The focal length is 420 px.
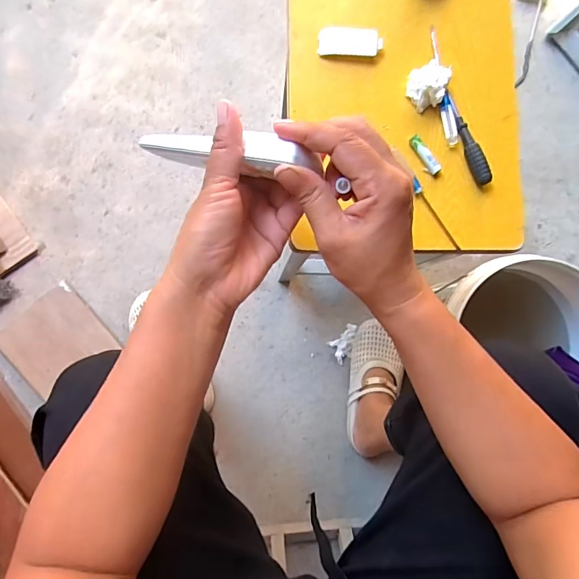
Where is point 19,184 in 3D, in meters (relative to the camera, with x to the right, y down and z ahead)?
(-0.524, -0.204, 0.809)

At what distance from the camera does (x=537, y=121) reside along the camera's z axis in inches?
35.86

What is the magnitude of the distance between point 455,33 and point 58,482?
52.5 cm

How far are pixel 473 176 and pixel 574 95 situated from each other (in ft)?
2.285

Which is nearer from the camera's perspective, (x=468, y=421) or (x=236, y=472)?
(x=468, y=421)

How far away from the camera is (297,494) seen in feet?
2.587

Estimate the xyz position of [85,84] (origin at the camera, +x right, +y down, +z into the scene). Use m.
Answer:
(-0.409, -0.411, 0.837)

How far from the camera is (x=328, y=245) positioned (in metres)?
0.272

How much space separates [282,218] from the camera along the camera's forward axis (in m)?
0.312

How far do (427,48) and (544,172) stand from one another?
0.597 metres

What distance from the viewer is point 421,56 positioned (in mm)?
422

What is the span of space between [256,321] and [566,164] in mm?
731

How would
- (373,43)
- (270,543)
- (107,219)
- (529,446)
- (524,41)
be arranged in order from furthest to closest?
(524,41)
(107,219)
(270,543)
(373,43)
(529,446)

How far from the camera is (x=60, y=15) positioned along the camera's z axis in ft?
2.762

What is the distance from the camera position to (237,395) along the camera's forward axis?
81.8 centimetres

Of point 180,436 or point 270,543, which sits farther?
point 270,543

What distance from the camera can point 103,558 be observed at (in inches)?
10.36

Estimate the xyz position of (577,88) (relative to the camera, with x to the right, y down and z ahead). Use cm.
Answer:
(60.9, -42.6, 88.4)

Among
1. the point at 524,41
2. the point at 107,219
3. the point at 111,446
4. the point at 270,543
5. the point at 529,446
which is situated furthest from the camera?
the point at 524,41

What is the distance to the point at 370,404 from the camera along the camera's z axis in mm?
736

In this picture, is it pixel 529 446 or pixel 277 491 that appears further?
pixel 277 491

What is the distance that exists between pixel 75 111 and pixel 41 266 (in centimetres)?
31.6

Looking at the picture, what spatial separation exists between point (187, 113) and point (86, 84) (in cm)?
21.4
